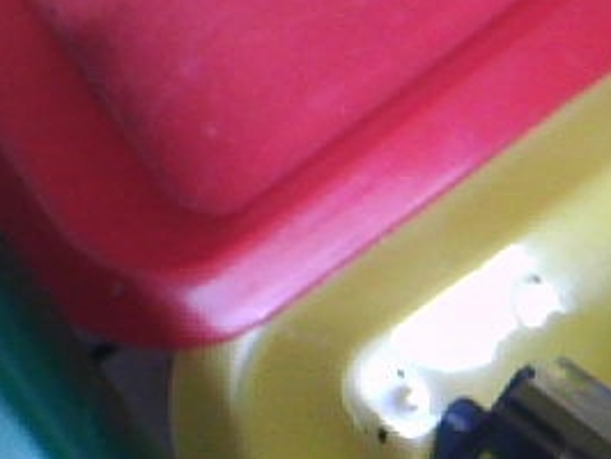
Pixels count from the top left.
Q: Estimate how far from the lens the point at 1,189 is.
A: 197 mm
Q: Next: the point at 53,288 or the point at 12,327, which is closer to the camera?
A: the point at 12,327
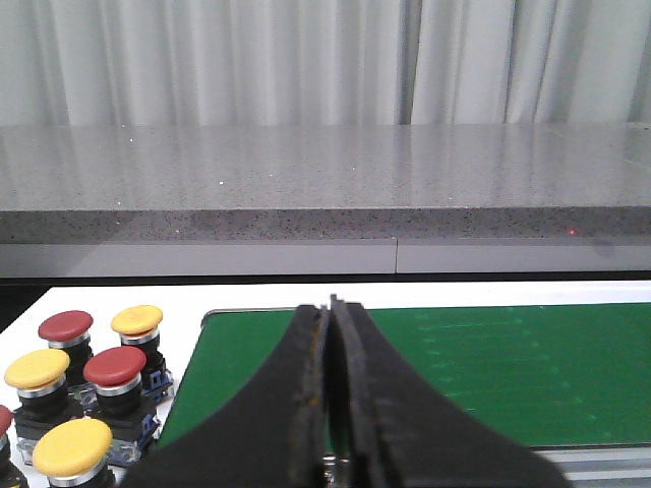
Q: Estimate how far from the lens the point at 202,25 is.
A: 987 mm
Q: Next: the point at 467,70 or the point at 172,286, which is closer to the camera?
A: the point at 172,286
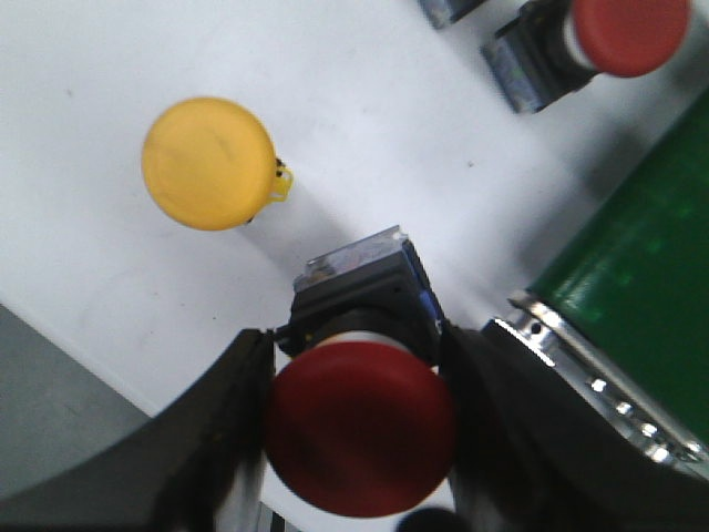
Q: Estimate how far from the lens the point at 680,385 is.
A: 198 mm
Q: Next: the point at 548,410 or the point at 311,196, which is closer to the camera?
A: the point at 548,410
